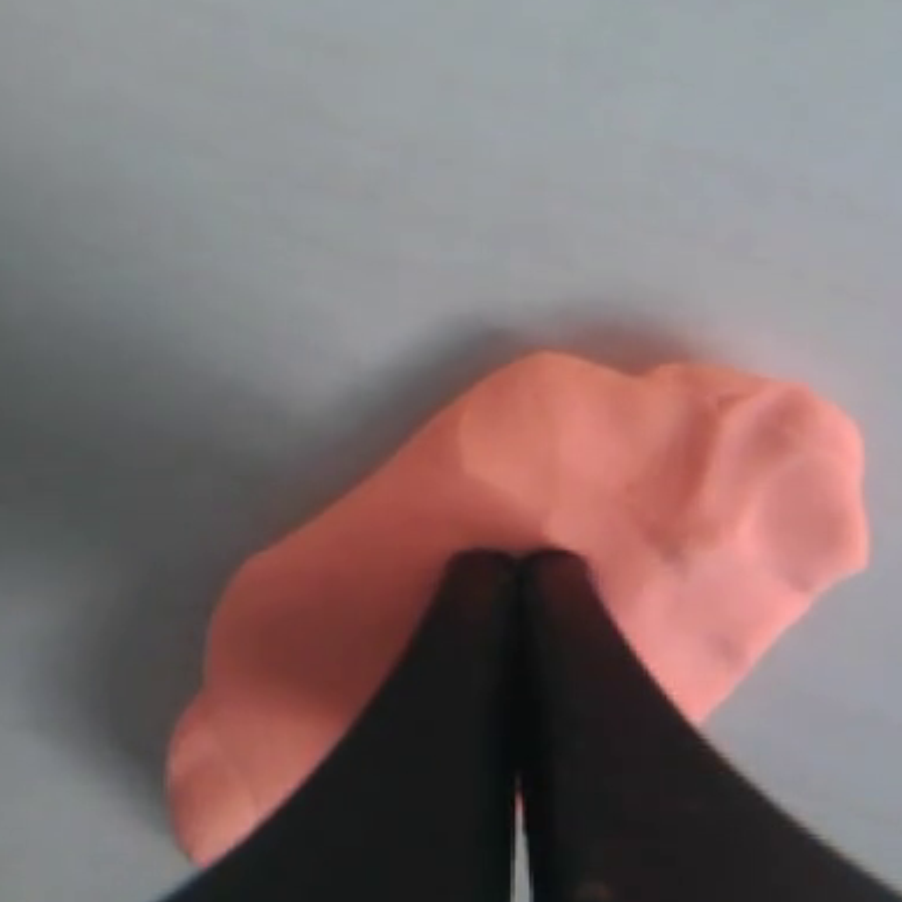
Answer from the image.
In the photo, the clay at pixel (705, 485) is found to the right of the gripper.
